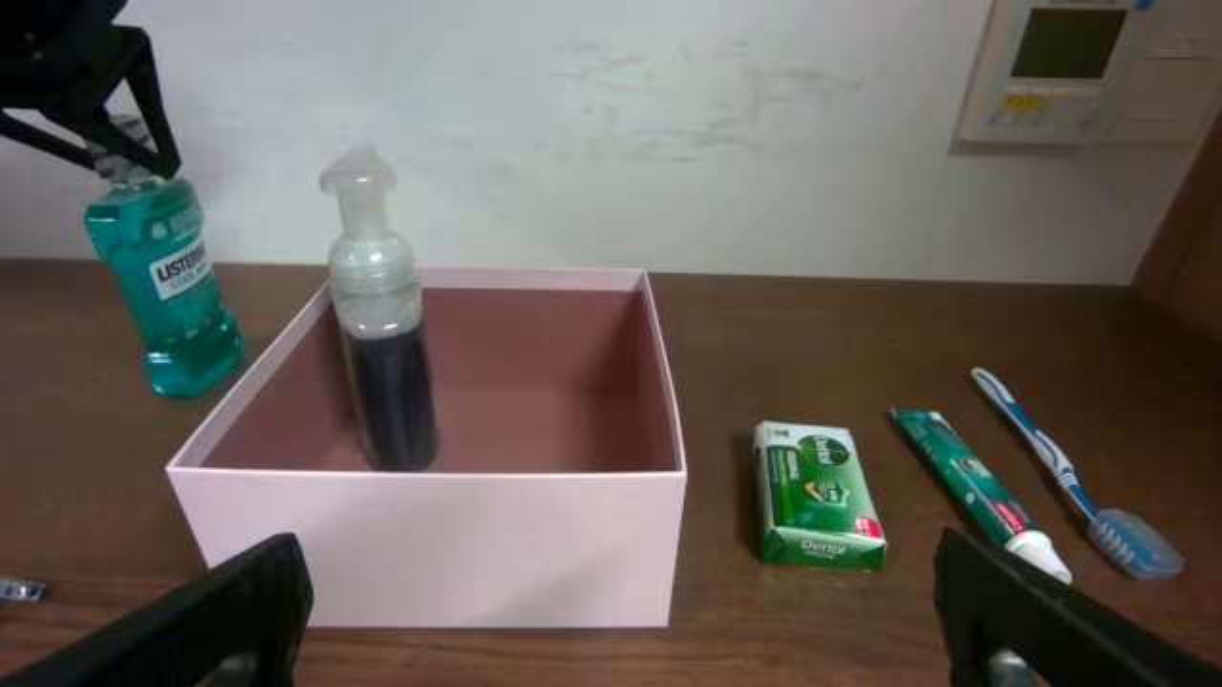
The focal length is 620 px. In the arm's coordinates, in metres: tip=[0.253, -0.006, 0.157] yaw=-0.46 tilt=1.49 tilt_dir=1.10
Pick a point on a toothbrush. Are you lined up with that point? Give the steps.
Toothbrush: pixel (1127, 537)
Spot straight below the gripper: below the picture
Error right in the picture ≈ 0.271 m
Error up in the picture ≈ 0.160 m
Picture right, in the arm's axes = (cos(yaw), sin(yaw)) = (cos(-0.46), sin(-0.46)) = (0.896, -0.444)
Picture up, in the arm's axes = (-sin(yaw), cos(yaw)) = (0.444, 0.896)
Move = error right * picture right + error up * picture up = 0.271 * (0.896, -0.444) + 0.160 * (0.444, 0.896) = (0.314, 0.023) m
New position = tip + move = (0.253, -0.006) + (0.314, 0.023) = (0.567, 0.017) m
Distance to move = sqrt(0.314^2 + 0.023^2) = 0.315 m
Lined up (within 0.02 m)? 0.315 >= 0.02, so no
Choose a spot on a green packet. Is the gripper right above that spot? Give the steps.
Green packet: pixel (816, 508)
Spot straight below the gripper: below the picture
Error right in the picture ≈ 0.108 m
Error up in the picture ≈ 0.162 m
Picture right, in the arm's axes = (cos(yaw), sin(yaw)) = (cos(-0.46), sin(-0.46)) = (0.896, -0.444)
Picture up, in the arm's axes = (-sin(yaw), cos(yaw)) = (0.444, 0.896)
Move = error right * picture right + error up * picture up = 0.108 * (0.896, -0.444) + 0.162 * (0.444, 0.896) = (0.169, 0.097) m
New position = tip + move = (0.253, -0.006) + (0.169, 0.097) = (0.422, 0.091) m
Distance to move = sqrt(0.169^2 + 0.097^2) = 0.195 m
Lined up (within 0.02 m)? 0.195 >= 0.02, so no
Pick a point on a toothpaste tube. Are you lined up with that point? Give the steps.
Toothpaste tube: pixel (978, 489)
Spot straight below the gripper: below the picture
Error right in the picture ≈ 0.207 m
Error up in the picture ≈ 0.188 m
Picture right, in the arm's axes = (cos(yaw), sin(yaw)) = (cos(-0.46), sin(-0.46)) = (0.896, -0.444)
Picture up, in the arm's axes = (-sin(yaw), cos(yaw)) = (0.444, 0.896)
Move = error right * picture right + error up * picture up = 0.207 * (0.896, -0.444) + 0.188 * (0.444, 0.896) = (0.269, 0.077) m
New position = tip + move = (0.253, -0.006) + (0.269, 0.077) = (0.522, 0.071) m
Distance to move = sqrt(0.269^2 + 0.077^2) = 0.280 m
Lined up (within 0.02 m)? 0.280 >= 0.02, so no
